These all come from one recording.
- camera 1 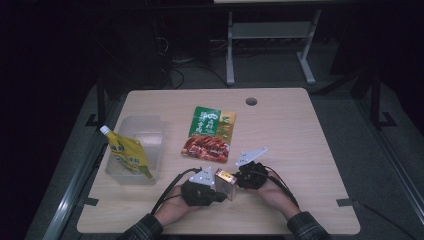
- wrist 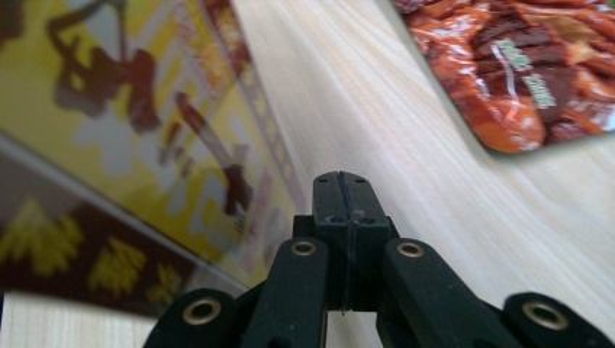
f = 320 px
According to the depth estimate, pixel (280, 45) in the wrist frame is 20.3 cm from the camera.
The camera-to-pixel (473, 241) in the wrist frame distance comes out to 12.3 cm.
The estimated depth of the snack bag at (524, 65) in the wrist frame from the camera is 15.0 cm.
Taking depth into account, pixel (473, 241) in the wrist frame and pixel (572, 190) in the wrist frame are 4.7 cm apart.
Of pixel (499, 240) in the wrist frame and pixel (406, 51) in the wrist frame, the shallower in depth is pixel (499, 240) in the wrist frame.
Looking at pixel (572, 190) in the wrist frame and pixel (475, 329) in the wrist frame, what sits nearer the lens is pixel (475, 329) in the wrist frame.
